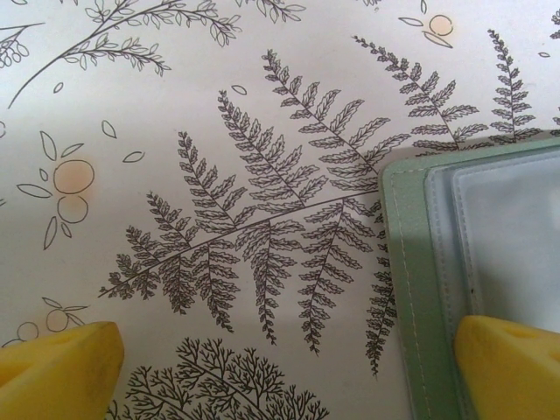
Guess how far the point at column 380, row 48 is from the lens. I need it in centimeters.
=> About 10.8 cm.
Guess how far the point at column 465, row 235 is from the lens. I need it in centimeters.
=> About 9.7 cm.
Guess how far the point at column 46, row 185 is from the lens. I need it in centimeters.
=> About 10.5 cm.
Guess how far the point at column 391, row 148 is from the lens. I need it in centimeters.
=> About 10.5 cm.
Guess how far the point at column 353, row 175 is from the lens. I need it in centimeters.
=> About 10.4 cm.
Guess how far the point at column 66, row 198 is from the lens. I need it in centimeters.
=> About 10.4 cm.
